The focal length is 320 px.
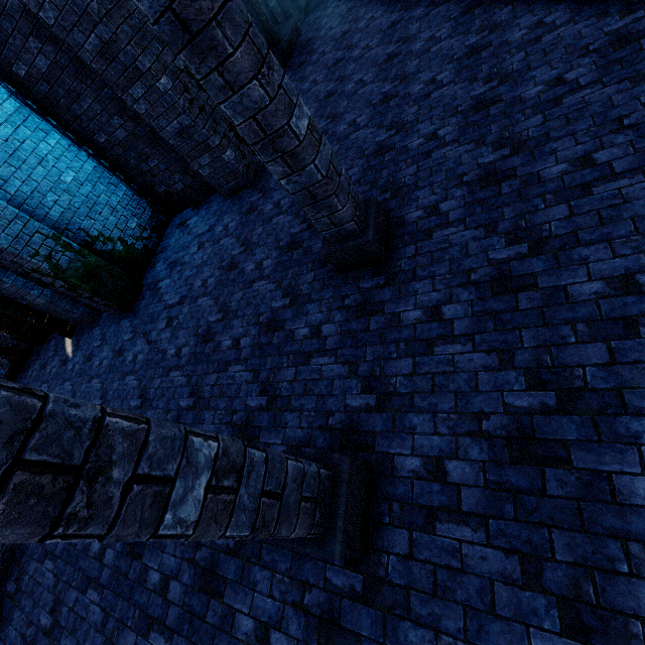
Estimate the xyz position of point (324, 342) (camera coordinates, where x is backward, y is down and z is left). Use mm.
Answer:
(-4023, 245, -19)

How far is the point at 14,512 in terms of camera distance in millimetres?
1059

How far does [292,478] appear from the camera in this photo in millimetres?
2188

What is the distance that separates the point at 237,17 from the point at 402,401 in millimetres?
3412

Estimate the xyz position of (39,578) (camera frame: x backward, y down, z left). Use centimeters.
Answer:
(-491, 391, 430)

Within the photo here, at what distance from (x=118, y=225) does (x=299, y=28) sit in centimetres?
933

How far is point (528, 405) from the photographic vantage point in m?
2.55

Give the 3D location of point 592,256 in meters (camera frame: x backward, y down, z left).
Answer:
(-2.81, -0.57, -2.35)

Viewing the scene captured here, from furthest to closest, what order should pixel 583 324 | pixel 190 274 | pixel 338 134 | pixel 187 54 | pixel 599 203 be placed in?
pixel 190 274, pixel 338 134, pixel 599 203, pixel 583 324, pixel 187 54

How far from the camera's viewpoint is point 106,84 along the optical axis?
635 centimetres

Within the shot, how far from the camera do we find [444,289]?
3443mm

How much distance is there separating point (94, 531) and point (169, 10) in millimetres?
3095

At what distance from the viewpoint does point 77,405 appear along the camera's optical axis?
1.27 metres

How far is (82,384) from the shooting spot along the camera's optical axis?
7418 mm

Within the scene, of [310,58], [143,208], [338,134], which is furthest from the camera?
[310,58]

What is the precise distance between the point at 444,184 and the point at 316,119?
4.45 metres

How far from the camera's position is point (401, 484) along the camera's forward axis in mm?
2787

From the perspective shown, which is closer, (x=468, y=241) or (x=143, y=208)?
(x=468, y=241)

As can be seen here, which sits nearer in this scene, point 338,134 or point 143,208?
point 338,134

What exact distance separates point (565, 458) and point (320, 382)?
230 centimetres

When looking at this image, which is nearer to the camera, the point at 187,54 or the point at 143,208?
the point at 187,54

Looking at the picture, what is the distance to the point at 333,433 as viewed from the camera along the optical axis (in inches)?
133

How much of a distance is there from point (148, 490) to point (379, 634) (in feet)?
7.24
